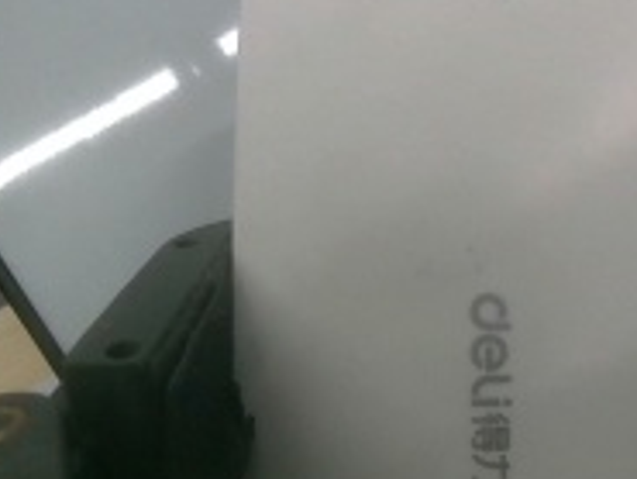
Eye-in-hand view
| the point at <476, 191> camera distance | 86 millimetres |
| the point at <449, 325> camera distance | 86 millimetres |
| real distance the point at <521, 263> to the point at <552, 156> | 13 millimetres |
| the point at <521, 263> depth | 86 millimetres |
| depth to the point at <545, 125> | 86 millimetres |
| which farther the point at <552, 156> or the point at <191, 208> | the point at <191, 208> |
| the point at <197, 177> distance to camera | 152 millimetres |
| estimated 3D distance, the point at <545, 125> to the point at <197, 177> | 83 millimetres |
